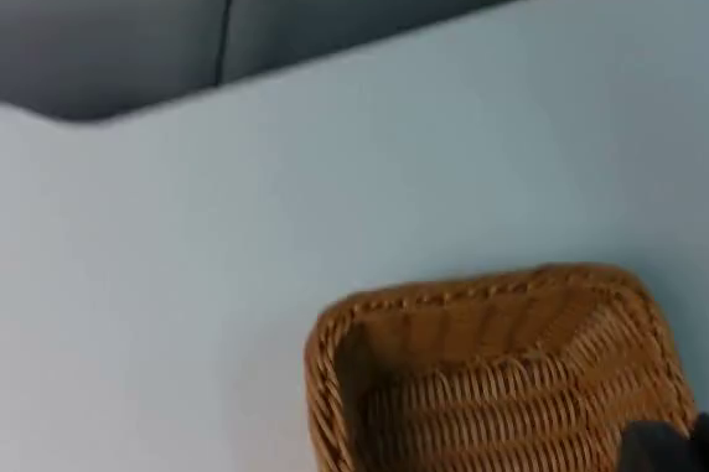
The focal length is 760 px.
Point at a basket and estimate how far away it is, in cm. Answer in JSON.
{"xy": [331, 439], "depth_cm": 34.3}
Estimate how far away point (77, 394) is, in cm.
36.3
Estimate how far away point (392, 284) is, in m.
0.427
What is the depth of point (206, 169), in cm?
41.0
